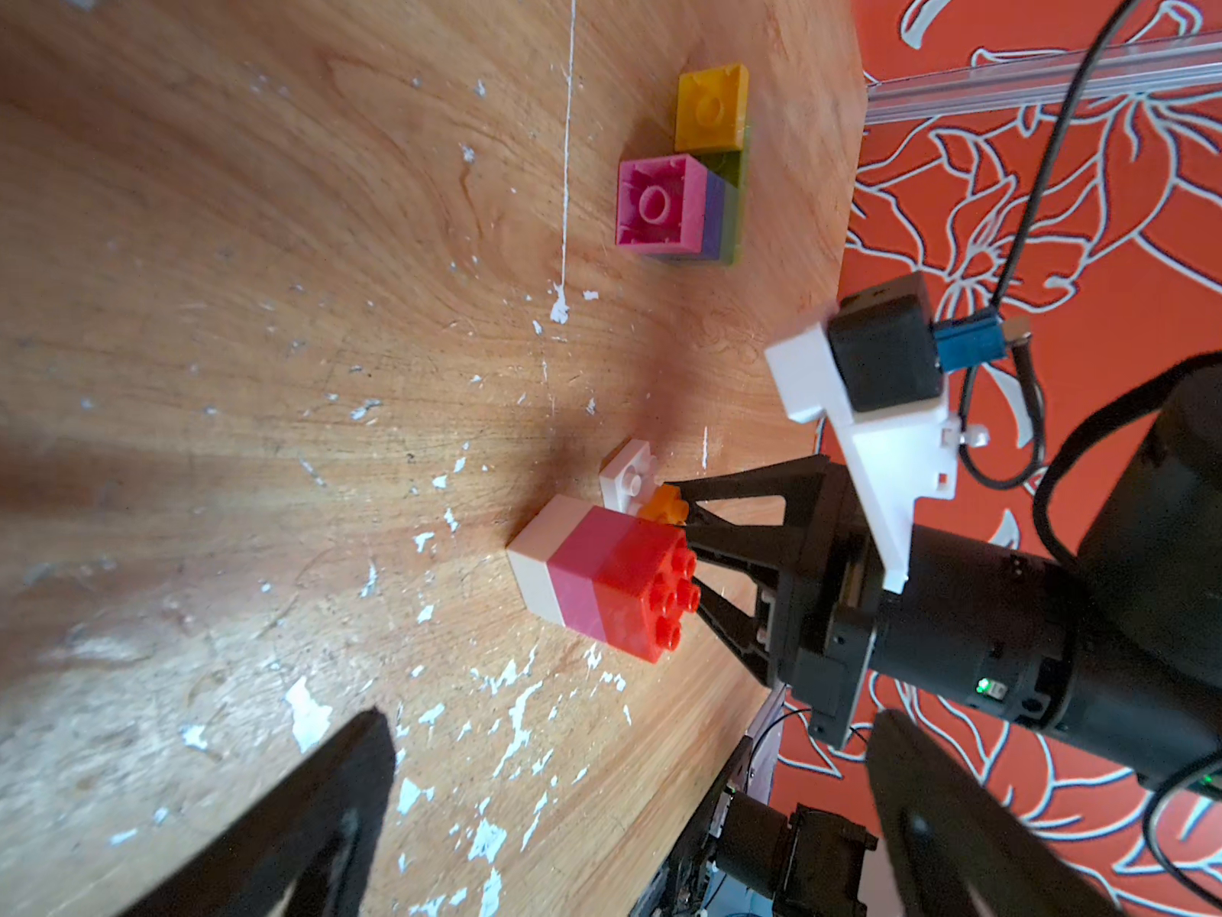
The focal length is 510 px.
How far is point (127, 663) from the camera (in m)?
0.099
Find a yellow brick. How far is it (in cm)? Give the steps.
Pixel: (712, 90)
Edge pixels: (677, 106), (745, 110)
Size in the image = √((745 - 677)² + (110 - 106)²) = 68 px
Actual size ≈ 3.3 cm
Depth = focal length · actual size / size in the image = 510 · 3.3 / 68 = 24.8 cm
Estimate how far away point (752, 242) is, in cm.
36.1
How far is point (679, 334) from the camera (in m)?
0.284
